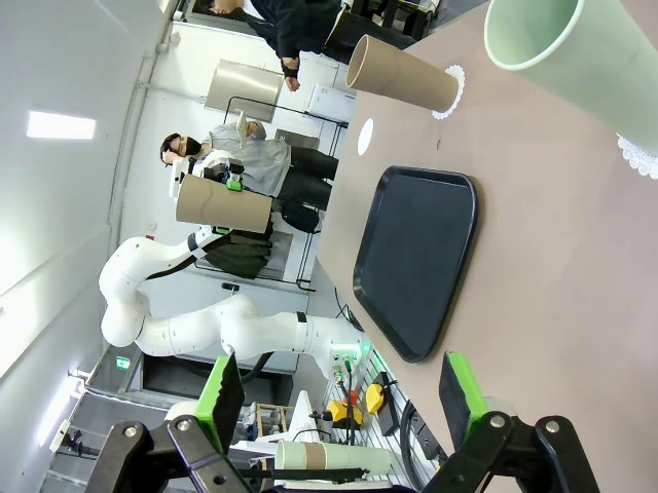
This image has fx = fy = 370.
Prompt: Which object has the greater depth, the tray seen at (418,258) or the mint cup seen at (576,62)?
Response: tray

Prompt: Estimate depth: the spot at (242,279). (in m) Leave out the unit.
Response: 4.44

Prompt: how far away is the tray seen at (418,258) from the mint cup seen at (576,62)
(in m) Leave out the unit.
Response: 0.42

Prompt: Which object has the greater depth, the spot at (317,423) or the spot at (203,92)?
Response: spot at (203,92)

